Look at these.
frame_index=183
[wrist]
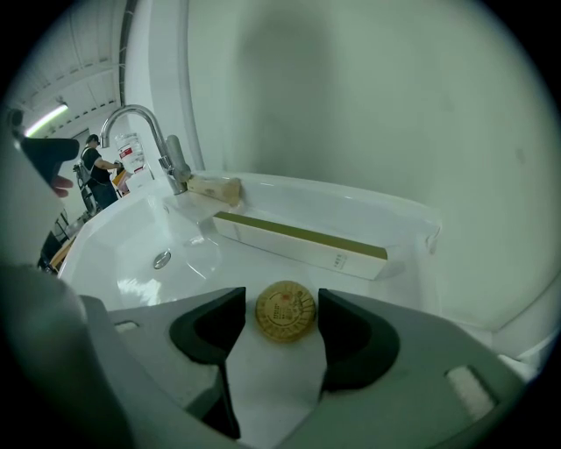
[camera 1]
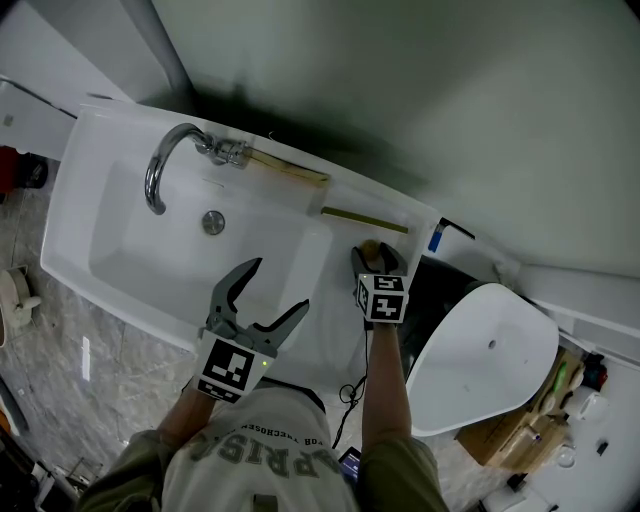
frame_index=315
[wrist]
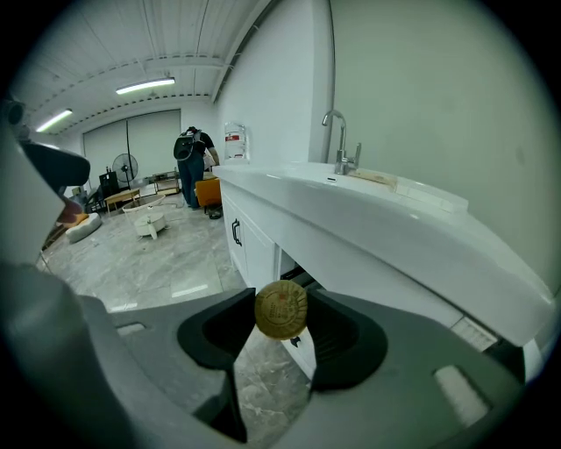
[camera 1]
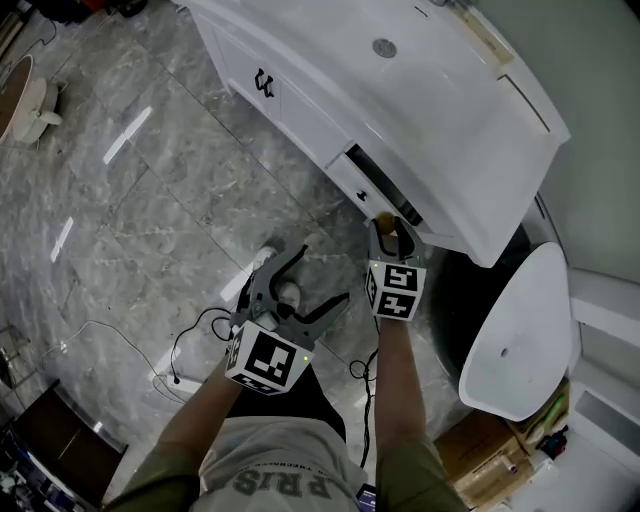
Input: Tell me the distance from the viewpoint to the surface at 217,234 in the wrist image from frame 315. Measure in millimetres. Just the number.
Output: 1452
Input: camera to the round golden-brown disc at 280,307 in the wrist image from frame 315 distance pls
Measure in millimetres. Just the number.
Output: 89
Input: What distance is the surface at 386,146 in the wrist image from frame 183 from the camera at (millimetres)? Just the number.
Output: 176
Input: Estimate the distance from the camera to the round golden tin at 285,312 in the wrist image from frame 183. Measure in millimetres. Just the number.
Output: 84
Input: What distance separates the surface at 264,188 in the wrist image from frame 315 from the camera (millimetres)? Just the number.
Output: 232
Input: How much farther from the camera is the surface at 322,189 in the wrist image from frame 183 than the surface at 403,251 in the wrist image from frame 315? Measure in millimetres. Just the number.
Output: 74
